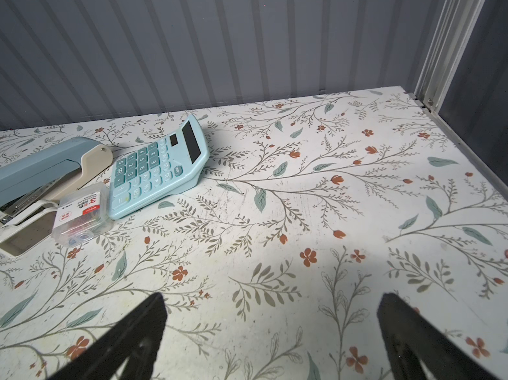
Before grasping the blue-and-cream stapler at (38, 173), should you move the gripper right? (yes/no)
No.
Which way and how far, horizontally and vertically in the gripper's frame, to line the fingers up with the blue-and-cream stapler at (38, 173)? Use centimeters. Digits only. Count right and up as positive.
(-31, -3)
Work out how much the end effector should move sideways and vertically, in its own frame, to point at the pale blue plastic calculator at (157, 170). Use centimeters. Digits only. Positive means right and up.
(-16, -3)
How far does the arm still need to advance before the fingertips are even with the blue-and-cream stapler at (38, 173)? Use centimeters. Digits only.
19
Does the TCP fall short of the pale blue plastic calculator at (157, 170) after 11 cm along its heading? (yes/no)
Yes.
